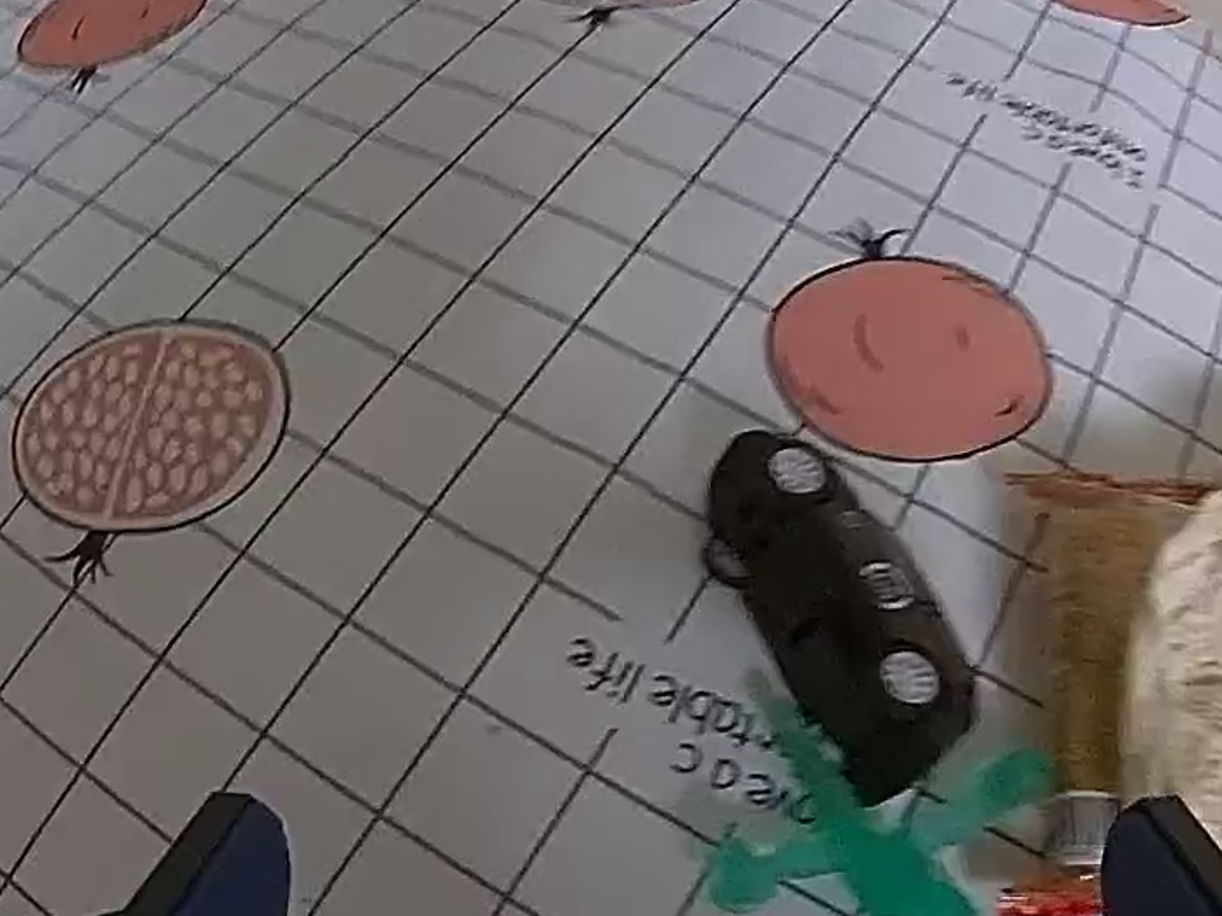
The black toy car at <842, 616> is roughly 32 mm across.
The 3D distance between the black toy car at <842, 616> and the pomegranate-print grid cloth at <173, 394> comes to 164 mm.
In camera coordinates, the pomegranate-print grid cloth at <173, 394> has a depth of 232 mm.
